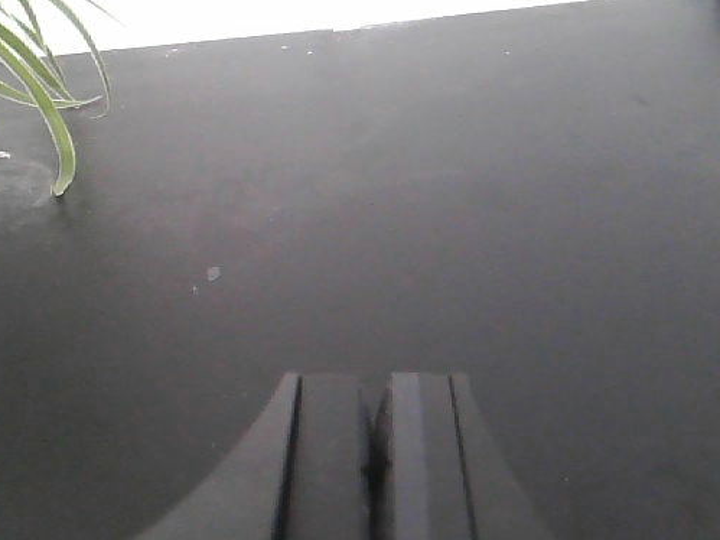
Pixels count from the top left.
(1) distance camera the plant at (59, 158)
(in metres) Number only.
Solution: 0.583
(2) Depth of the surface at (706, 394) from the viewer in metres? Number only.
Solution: 0.292
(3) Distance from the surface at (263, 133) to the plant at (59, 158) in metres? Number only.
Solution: 0.164
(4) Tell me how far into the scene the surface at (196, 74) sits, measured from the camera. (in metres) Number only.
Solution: 0.729
